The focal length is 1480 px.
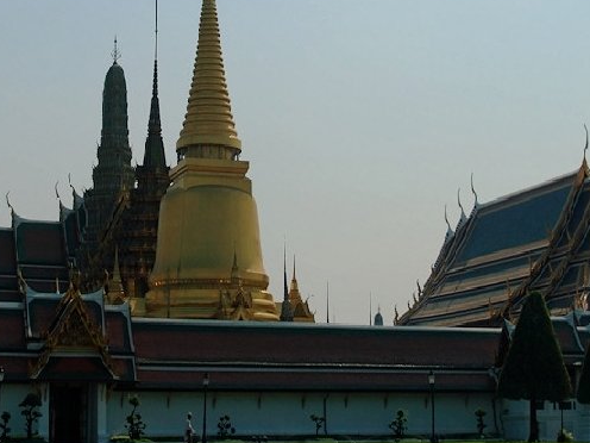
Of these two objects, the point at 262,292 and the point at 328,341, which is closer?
the point at 328,341

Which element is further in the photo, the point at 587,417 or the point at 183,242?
the point at 183,242

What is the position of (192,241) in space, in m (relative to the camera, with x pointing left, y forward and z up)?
(5.35, 76.97, -1.02)

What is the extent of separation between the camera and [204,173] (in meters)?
77.9

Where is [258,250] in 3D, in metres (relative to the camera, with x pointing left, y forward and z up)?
(1.91, 77.91, -1.53)

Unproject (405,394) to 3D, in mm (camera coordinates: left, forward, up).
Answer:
(-4330, 58217, -6808)

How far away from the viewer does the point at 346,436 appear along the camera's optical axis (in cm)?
5651

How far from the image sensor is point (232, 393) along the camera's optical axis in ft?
184

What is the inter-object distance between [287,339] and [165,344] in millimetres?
5240

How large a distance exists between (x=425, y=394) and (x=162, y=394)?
10614mm

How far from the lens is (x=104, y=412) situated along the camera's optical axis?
52229 millimetres

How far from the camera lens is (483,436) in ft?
191

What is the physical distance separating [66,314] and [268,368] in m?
8.92

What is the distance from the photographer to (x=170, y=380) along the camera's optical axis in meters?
55.1

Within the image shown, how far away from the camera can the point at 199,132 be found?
77.6m

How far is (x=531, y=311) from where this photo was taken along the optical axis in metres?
53.6

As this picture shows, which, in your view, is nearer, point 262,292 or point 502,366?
point 502,366

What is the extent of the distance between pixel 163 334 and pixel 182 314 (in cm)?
1735

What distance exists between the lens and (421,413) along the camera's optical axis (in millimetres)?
58534

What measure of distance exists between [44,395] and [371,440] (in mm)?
12583

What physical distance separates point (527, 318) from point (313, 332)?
32.4 ft
